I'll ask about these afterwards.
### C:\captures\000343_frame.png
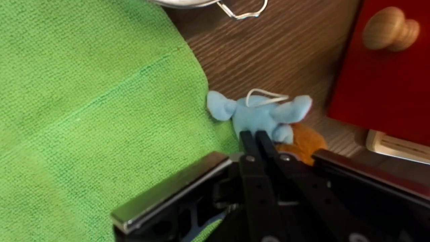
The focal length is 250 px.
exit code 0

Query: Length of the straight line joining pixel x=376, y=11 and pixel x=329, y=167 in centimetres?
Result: 11.9
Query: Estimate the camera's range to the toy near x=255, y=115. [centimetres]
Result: 16.7
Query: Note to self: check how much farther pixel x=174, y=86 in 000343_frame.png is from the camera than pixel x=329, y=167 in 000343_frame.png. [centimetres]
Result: 5.1
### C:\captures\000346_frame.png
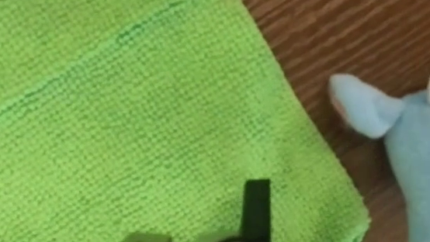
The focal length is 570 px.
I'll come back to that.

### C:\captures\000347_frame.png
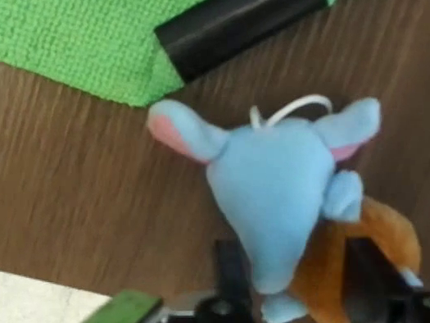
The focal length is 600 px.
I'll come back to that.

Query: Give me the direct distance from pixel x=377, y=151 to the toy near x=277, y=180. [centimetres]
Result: 4.9
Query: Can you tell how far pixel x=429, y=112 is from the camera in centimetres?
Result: 20.1
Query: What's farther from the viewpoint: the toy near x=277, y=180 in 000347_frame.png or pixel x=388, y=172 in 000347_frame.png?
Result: pixel x=388, y=172 in 000347_frame.png
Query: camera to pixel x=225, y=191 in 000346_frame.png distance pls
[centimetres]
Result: 18.1
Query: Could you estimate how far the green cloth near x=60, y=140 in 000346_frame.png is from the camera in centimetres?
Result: 17.6
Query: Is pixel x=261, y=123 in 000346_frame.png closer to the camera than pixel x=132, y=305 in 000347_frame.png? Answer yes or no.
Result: no
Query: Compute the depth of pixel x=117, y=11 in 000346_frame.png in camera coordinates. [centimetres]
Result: 17.1
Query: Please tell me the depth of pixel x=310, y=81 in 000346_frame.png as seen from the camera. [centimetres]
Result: 17.8
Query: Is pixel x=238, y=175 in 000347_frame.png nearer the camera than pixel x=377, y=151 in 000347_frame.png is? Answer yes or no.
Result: yes
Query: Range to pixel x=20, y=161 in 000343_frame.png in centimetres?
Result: 16.2
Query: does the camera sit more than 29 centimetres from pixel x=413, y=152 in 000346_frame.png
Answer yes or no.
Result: no
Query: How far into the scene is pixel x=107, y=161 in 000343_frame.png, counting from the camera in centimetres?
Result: 17.4
